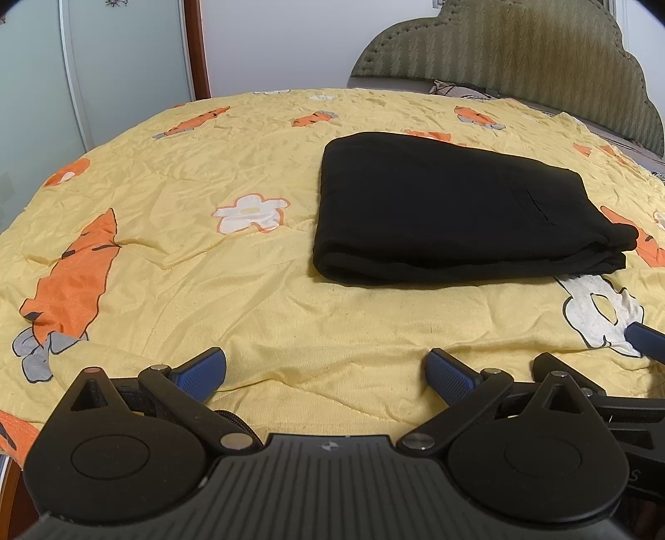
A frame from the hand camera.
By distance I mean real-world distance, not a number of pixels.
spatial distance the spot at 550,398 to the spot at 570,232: 0.17 m
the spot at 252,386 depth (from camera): 0.14 m
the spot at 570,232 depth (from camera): 0.18 m
